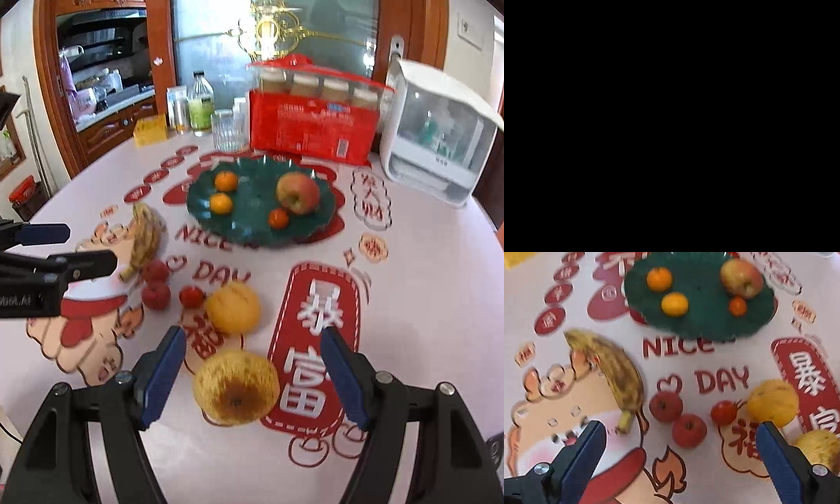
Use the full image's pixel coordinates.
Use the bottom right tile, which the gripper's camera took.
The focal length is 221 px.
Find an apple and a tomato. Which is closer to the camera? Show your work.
Apple: at (741, 278), depth ≈ 29.9 cm
Tomato: at (724, 412), depth ≈ 22.0 cm
Compare the depths: 22.0 < 29.9
Answer: tomato
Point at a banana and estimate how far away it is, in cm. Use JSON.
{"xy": [611, 373], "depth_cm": 22.6}
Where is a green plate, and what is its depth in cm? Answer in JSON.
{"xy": [701, 327], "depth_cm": 29.9}
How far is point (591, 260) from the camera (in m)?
0.399
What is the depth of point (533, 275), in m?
0.373
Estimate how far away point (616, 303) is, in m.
0.327
